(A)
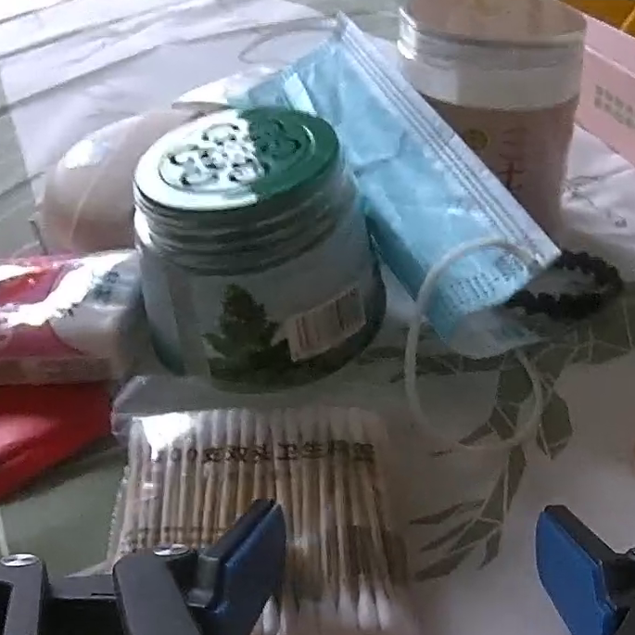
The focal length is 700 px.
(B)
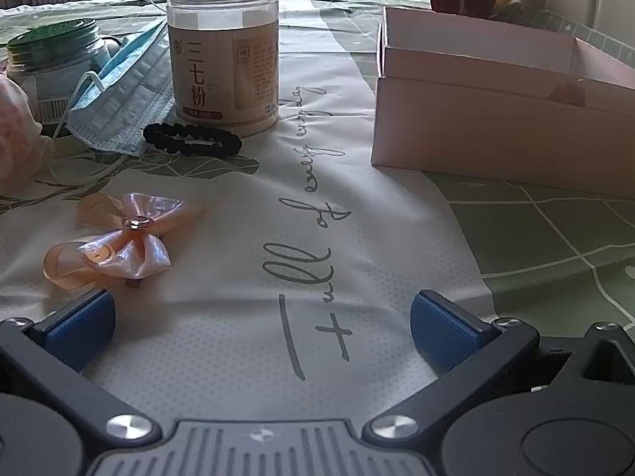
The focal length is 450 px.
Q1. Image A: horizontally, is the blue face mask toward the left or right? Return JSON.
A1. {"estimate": "right"}

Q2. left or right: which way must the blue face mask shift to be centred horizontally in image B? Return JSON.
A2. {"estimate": "right"}

